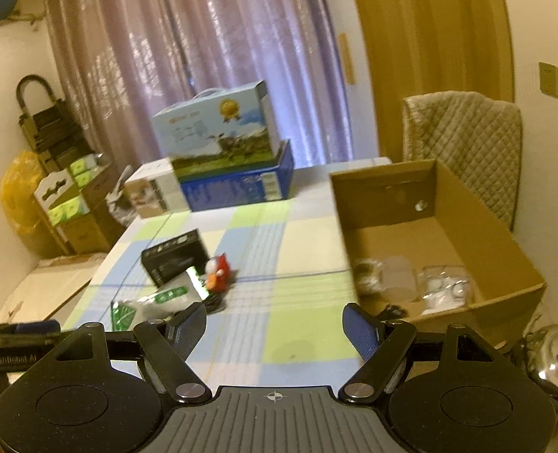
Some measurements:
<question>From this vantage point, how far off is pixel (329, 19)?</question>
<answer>47.7 in</answer>
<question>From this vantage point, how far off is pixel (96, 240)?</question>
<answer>49.9 in</answer>
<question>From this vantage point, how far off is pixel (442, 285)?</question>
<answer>14.8 in</answer>
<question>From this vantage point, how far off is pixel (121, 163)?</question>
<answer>72.2 in</answer>
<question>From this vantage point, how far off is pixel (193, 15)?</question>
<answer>50.0 in</answer>
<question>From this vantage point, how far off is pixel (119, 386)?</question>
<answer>2.0 in</answer>
